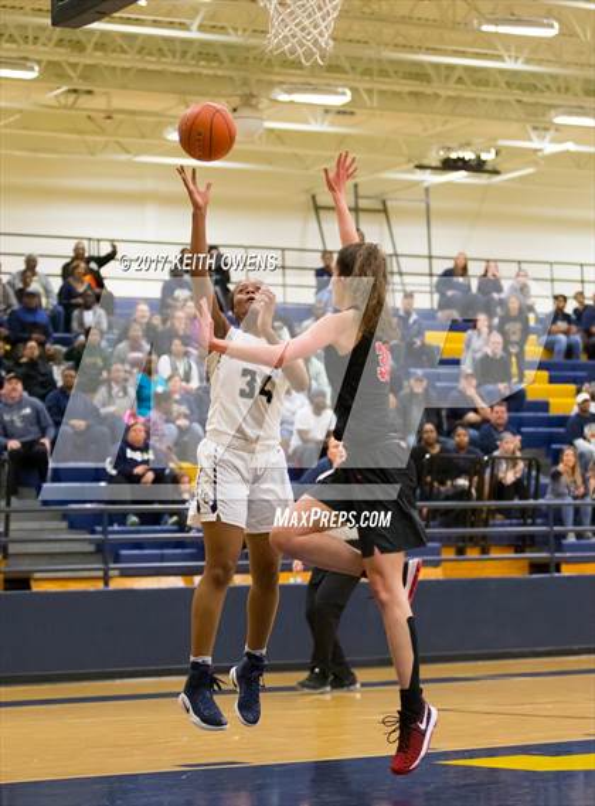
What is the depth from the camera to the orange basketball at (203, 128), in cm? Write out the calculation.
Opposite edges: (207, 102), (207, 162)
Physical size across the line of sight ≈ 28.6 cm
Size in the image = 162 - 102 = 60 px
Focal length ≈ 1520 px
Distance from the camera = focal length · physical size / size in the image = 1520 · 28.6 / 60 = 724.5 cm
